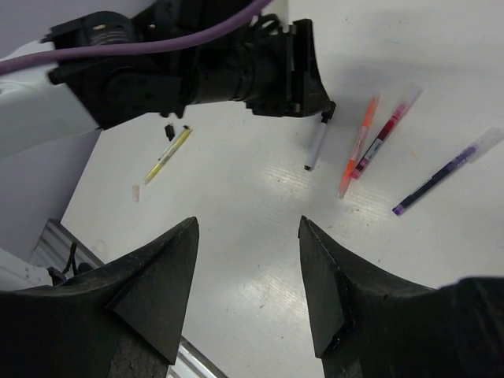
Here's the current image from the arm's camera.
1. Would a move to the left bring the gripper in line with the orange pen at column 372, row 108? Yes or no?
no
